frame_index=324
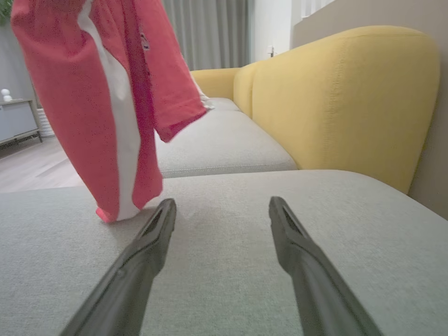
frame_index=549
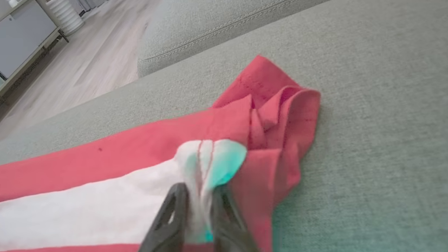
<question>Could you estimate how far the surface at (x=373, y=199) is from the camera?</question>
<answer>roughly 0.11 meters</answer>
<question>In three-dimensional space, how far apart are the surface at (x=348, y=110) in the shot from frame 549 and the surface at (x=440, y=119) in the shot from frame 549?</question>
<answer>roughly 0.04 meters</answer>
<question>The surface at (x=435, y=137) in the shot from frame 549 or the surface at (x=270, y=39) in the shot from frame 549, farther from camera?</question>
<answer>the surface at (x=270, y=39) in the shot from frame 549</answer>
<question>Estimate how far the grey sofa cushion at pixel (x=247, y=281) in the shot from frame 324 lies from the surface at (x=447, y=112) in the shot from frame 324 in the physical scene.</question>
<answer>roughly 0.70 meters</answer>
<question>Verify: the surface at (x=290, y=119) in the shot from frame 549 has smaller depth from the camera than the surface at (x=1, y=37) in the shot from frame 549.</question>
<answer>yes</answer>
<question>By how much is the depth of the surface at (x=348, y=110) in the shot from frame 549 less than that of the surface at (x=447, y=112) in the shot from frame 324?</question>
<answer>0.44 meters</answer>
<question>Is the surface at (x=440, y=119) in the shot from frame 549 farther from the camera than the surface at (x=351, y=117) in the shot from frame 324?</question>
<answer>no</answer>
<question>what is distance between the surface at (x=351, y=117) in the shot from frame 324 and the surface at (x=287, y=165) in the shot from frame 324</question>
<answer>roughly 0.21 meters</answer>
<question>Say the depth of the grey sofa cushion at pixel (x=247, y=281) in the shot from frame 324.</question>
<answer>roughly 0.23 meters</answer>
